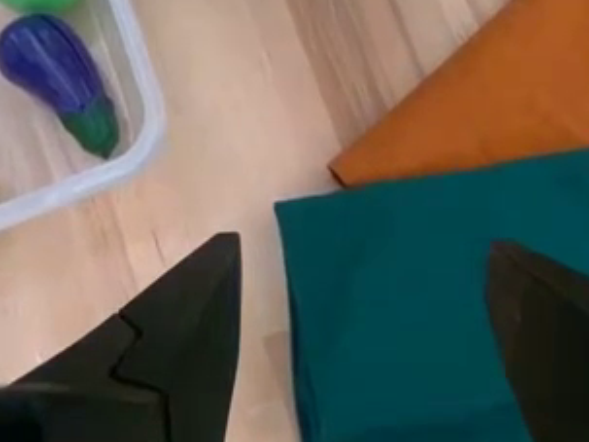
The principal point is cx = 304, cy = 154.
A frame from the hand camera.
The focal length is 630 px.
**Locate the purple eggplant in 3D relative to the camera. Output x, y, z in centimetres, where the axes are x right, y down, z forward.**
(-11.1, -4.2, 27.7)

